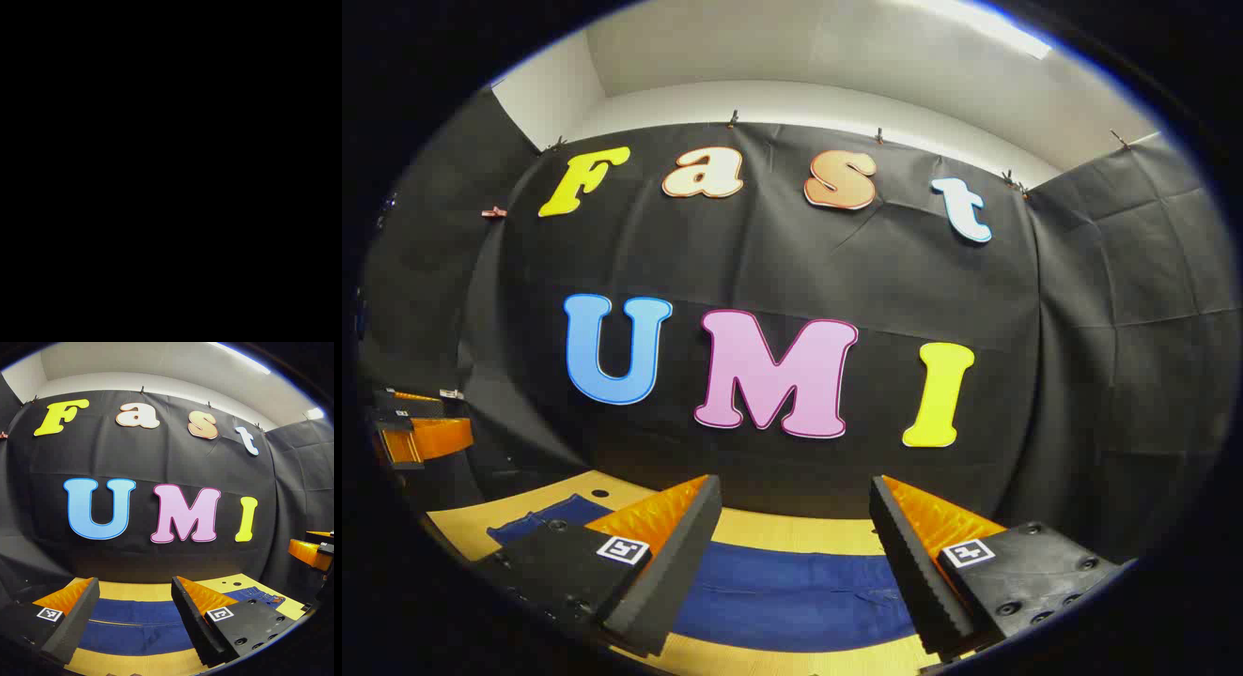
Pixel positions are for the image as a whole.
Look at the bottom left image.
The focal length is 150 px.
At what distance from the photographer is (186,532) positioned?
75.4 centimetres

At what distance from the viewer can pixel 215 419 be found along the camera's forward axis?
0.860 m

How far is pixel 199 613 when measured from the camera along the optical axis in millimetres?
73

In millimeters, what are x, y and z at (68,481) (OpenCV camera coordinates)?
(-475, -158, 600)

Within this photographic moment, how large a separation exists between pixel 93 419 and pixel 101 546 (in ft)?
2.730

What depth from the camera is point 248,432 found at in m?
0.919

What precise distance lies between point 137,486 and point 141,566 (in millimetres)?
487

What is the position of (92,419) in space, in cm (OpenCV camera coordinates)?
(-39.6, -60.2, 64.1)

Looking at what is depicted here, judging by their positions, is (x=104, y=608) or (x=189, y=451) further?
(x=189, y=451)

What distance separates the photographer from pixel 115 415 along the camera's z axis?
2.232ft

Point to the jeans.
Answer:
(135, 629)

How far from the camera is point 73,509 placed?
61.0cm

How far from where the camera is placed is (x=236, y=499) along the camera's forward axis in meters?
0.834

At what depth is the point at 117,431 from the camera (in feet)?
2.222

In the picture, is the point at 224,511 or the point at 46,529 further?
the point at 224,511

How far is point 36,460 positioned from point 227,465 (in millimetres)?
1115

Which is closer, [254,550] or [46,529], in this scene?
[46,529]

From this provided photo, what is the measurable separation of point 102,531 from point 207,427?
3.153 ft
